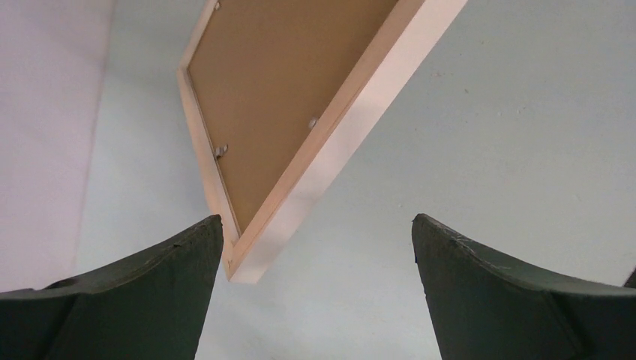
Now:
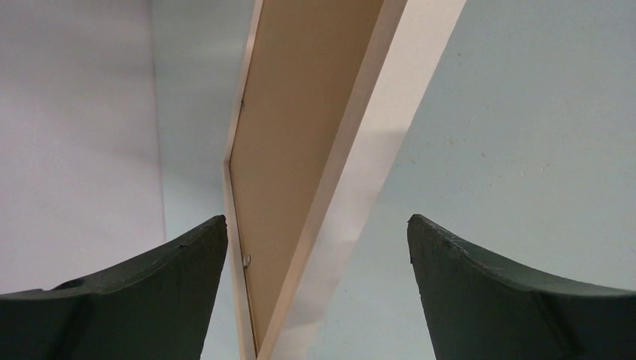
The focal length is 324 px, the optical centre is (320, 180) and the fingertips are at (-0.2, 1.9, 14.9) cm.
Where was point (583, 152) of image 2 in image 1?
[560, 98]
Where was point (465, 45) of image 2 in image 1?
out of view
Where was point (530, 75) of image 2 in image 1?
[530, 16]
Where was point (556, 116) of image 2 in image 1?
[544, 61]
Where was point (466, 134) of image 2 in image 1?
[454, 68]
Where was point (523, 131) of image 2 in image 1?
[509, 72]
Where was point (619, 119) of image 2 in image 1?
[600, 70]
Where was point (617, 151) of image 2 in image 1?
[591, 101]
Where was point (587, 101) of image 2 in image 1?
[576, 49]
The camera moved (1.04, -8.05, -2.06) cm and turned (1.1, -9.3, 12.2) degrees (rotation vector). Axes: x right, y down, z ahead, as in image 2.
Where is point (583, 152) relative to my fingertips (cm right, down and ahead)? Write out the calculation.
Match in image 1: (560, 98)
Lens distortion: small
With the camera's turn undone = (560, 98) rotated by (-1.1, 9.3, -12.2) degrees = (624, 32)
Parallax in y = 32 − 152 = -120 px
Pixels from centre = 32 − 180 = -148 px
Depth = (focal length × move down − pixels from centre × move ahead) / parallax = (324 × (-8.05) − (-148) × (-2.06)) / (-120) = (-2608.2 − 304.88) / (-120) = -2913.08 / (-120) = 24.3 cm
Right of the camera ≈ 20.0 cm
Down from the camera ≈ -2.1 cm
From the fingertips = (right, down, depth) − fingertips = (20.0, -2.1, 24.3) − (-0.2, 1.9, 14.9) = (20.2, -4.0, 9.4) cm
Would closing now pinch that exact spot? no
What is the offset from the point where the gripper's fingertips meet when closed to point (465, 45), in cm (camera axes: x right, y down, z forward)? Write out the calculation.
Match in image 1: out of view, so can't triangulate
Estimated depth ≈ 26.6 cm
Right of the camera ≈ 12.0 cm
Down from the camera ≈ -11.2 cm
From the fingertips = (right, down, depth) − fingertips = (12.0, -11.2, 26.6) − (-0.2, 1.9, 14.9) = (12.2, -13.1, 11.7) cm
Would closing now pinch that exact spot? no
